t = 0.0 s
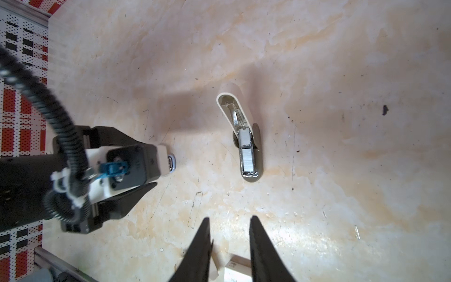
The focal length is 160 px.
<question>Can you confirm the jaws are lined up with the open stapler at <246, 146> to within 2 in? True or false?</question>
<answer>True</answer>
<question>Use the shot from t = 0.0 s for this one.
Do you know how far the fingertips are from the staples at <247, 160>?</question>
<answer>3.9 in</answer>
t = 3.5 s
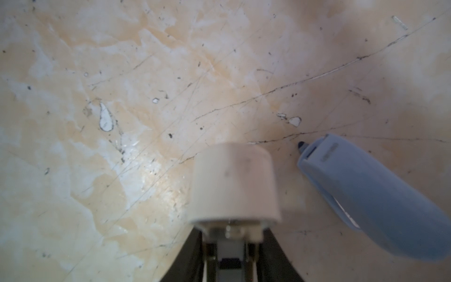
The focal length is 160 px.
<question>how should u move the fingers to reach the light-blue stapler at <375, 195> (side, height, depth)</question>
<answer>2.5 in to the right / 1.4 in up / 0.5 in back</answer>
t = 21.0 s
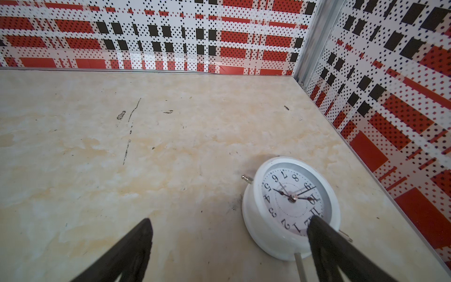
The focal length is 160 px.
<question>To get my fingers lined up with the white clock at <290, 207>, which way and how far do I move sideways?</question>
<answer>2.3 in to the right</answer>
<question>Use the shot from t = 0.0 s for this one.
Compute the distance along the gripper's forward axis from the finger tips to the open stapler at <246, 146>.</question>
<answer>3.9 in</answer>
